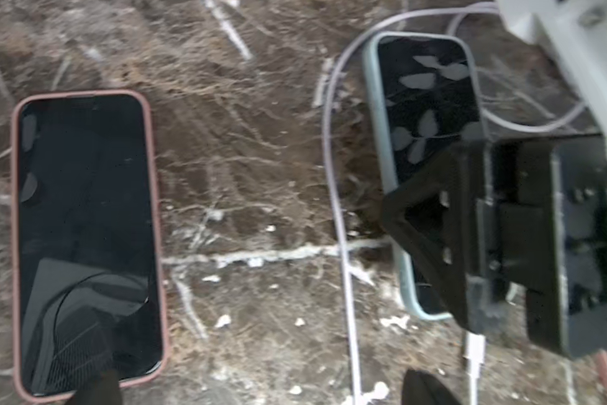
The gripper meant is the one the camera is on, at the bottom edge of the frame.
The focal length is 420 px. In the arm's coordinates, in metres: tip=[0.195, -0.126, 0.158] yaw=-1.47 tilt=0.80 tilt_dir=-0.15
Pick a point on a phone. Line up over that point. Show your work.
Phone: at (90, 304)
Where the gripper would land: (196, 333)
Error right in the image ≈ -0.056 m
Error up in the image ≈ 0.015 m
Image right, in the arm's axes = (cos(yaw), sin(yaw)) = (cos(-1.47), sin(-1.47)) = (0.101, -0.995)
Image up, in the arm's axes = (-sin(yaw), cos(yaw)) = (0.995, 0.101)
Move = error right × image right + error up × image up = -0.056 × (0.101, -0.995) + 0.015 × (0.995, 0.101) = (0.009, 0.057) m
New position = tip + move = (0.195, -0.126) + (0.009, 0.057) = (0.204, -0.069) m
Distance to move = √(0.009² + 0.057²) = 0.058 m
Lined up before the move (within 0.02 m)? 0.058 ≥ 0.02, so no
